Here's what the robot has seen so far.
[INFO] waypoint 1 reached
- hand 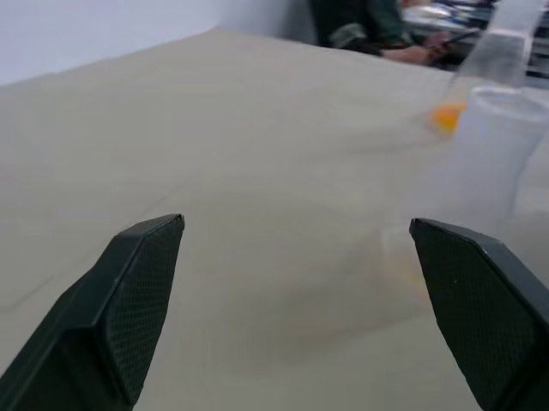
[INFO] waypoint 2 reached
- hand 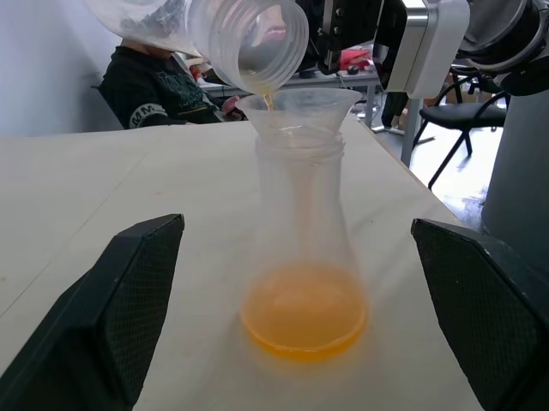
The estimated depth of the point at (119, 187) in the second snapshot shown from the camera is 45cm.
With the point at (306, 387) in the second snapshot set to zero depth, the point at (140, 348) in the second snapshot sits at -11cm.
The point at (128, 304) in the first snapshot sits 6cm from the camera.
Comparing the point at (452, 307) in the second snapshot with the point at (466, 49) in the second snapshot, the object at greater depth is the point at (466, 49) in the second snapshot.
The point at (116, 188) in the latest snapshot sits 44cm from the camera.
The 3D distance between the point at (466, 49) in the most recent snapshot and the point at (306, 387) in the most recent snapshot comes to 29cm.
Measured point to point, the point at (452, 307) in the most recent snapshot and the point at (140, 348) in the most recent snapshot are 7cm apart.
